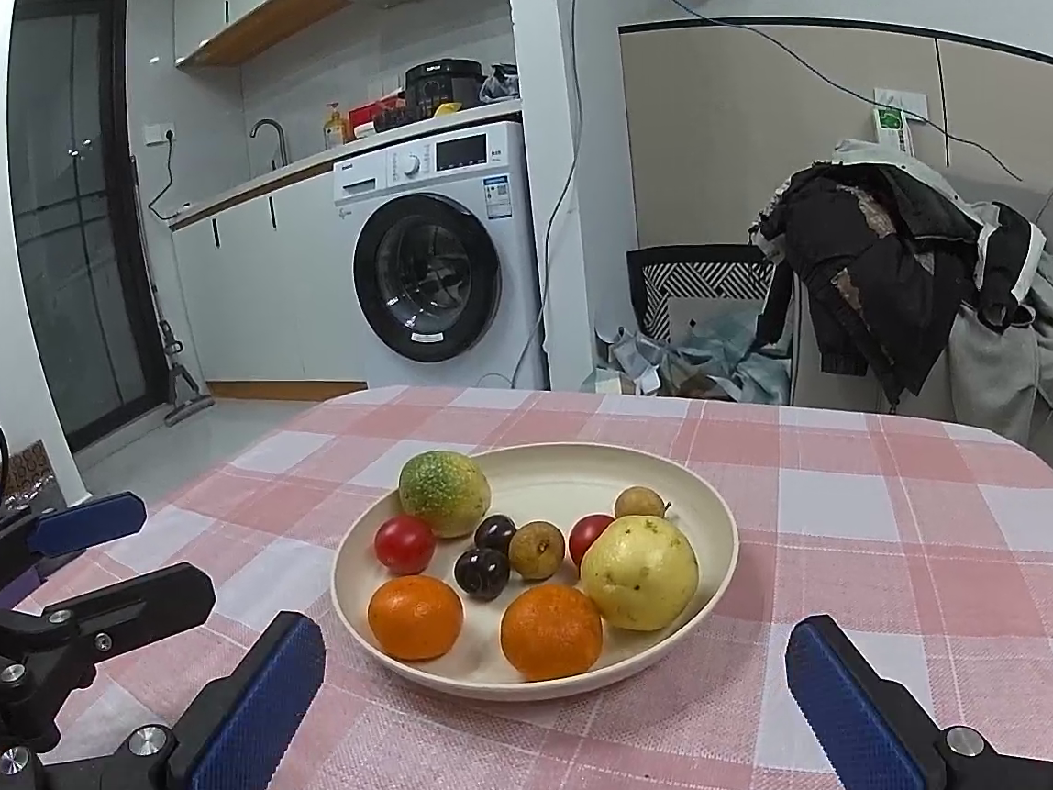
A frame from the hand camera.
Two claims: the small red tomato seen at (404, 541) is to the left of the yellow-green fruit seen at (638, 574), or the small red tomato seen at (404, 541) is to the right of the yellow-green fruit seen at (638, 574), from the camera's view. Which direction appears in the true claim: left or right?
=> Left.
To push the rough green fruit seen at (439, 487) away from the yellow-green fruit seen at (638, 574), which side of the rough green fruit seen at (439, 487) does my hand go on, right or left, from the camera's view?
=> Right.
